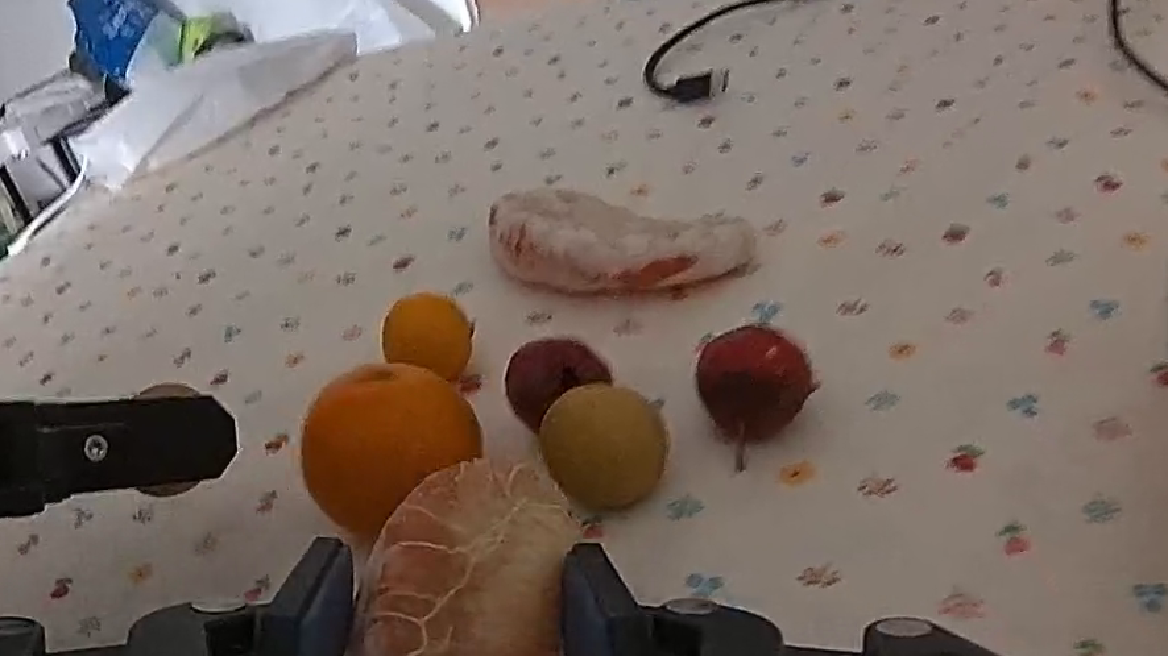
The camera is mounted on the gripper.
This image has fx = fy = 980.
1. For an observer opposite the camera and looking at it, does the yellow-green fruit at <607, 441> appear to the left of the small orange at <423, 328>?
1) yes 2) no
1) yes
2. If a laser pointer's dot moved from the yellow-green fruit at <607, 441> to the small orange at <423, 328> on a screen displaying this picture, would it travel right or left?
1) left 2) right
1) left
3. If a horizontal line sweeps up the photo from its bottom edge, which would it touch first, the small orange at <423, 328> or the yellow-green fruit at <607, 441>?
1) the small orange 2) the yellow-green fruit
2) the yellow-green fruit
